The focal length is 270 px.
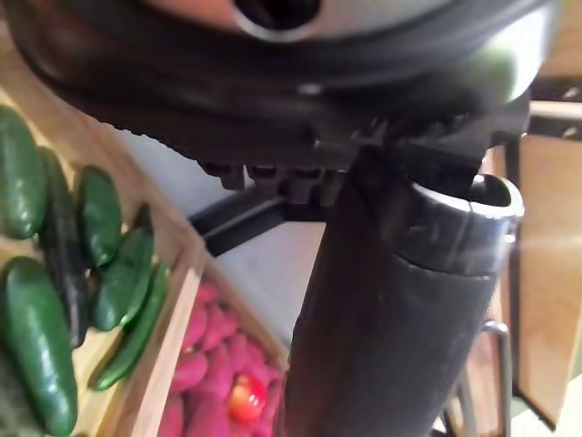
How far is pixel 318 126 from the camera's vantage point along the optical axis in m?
0.050

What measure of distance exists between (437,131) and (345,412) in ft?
0.199

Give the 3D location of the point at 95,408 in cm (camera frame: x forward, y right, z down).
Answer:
(28.6, -21.8, 18.6)

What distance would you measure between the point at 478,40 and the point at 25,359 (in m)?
0.354

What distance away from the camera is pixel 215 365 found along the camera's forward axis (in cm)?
44.9

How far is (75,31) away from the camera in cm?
3.7

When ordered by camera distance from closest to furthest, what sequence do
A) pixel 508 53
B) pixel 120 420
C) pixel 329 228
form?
1. pixel 508 53
2. pixel 329 228
3. pixel 120 420

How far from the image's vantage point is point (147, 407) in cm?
30.1

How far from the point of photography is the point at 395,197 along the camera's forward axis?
0.046m

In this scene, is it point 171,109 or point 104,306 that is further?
point 104,306

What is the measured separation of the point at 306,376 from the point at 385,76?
6.7 cm

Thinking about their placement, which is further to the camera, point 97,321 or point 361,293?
point 97,321

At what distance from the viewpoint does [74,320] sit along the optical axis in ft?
0.979

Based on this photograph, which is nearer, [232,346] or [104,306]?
[104,306]

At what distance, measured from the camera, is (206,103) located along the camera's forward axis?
45mm

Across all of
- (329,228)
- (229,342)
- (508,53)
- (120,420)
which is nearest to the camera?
(508,53)

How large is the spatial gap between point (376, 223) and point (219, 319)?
1.711 ft

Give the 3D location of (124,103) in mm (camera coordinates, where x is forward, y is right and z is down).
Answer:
(48, -31, -23)

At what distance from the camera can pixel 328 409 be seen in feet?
0.206

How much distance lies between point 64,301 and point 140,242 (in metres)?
0.134

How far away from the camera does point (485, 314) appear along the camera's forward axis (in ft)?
0.161

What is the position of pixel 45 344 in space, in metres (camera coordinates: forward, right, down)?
(0.243, -0.232, 0.101)

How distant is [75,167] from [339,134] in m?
0.472
